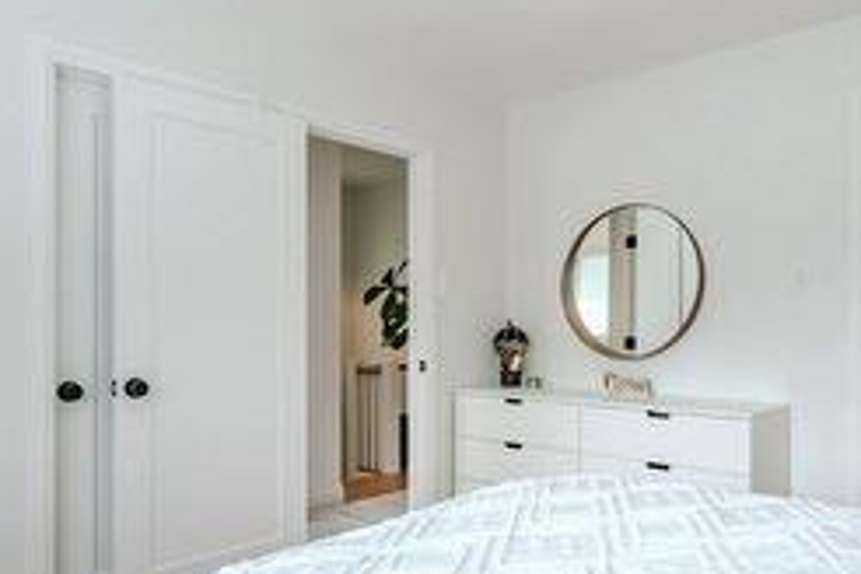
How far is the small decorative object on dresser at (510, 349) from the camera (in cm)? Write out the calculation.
Opposite edges: (507, 320), (520, 387)
True size ≈ 36.8 cm
Size in the image = √((520 - 507)² + (387 - 320)²) = 68 px
Focal length ≈ 720 px
Distance from the camera = focal length · true size / size in the image = 720 · 36.8 / 68 = 389.6 cm
